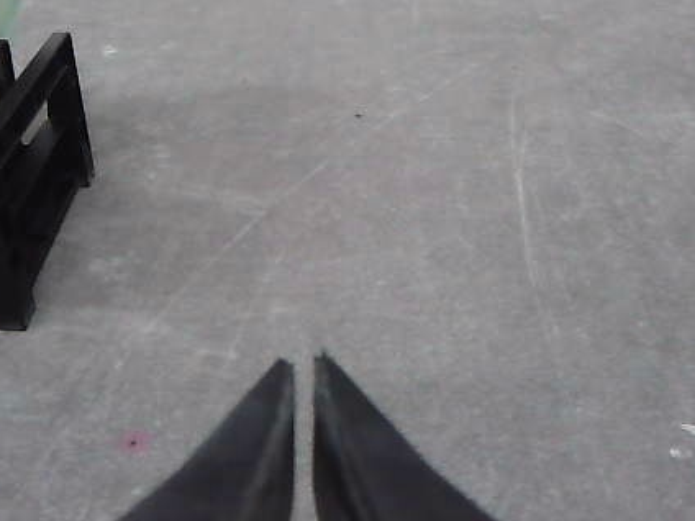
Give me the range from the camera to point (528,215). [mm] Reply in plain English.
Measured from the camera, point (528,215) is 372 millimeters away.
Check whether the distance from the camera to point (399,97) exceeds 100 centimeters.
No.
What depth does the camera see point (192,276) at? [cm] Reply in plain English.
The depth of point (192,276) is 31.9 centimeters.
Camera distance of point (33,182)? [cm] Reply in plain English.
In this image, the depth of point (33,182) is roughly 29.9 centimeters.
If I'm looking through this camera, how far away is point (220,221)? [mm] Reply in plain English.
The distance from the camera to point (220,221) is 352 millimeters.
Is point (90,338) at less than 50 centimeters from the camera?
Yes.
